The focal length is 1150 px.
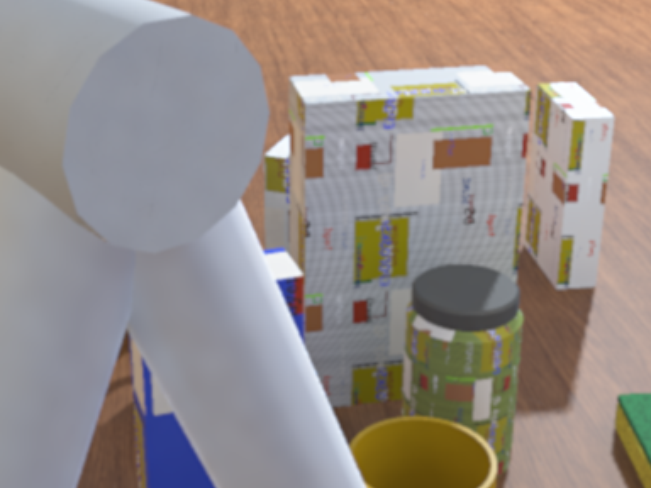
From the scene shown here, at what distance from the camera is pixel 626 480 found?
78.3 centimetres

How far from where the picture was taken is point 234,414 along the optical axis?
0.347m

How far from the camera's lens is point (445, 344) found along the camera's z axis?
72.4 cm

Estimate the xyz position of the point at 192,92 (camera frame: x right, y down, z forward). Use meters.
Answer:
(-0.032, -0.037, 0.278)

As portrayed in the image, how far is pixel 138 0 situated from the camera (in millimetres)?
283

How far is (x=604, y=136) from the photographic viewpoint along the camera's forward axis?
0.973 metres

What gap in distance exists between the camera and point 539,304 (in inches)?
39.63

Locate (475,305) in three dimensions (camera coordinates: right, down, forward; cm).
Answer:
(9.4, 3.9, 72.2)

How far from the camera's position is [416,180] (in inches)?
31.21

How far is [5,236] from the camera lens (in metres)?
0.295

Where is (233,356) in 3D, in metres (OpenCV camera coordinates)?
(-0.027, 0.033, 0.334)

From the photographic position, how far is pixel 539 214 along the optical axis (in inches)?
41.78
